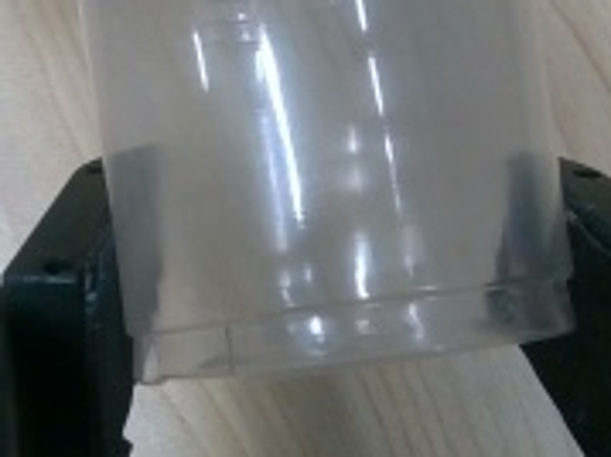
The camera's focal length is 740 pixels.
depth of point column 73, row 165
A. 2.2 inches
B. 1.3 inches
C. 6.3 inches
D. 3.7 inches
C. 6.3 inches
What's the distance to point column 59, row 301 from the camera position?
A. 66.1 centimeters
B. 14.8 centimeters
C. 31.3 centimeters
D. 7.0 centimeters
D. 7.0 centimeters
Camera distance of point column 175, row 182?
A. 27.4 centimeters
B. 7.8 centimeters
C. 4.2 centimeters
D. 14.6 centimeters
B. 7.8 centimeters
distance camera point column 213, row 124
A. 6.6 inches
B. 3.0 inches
B. 3.0 inches
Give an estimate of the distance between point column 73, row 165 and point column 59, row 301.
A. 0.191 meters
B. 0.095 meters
B. 0.095 meters
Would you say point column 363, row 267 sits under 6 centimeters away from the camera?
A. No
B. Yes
A. No
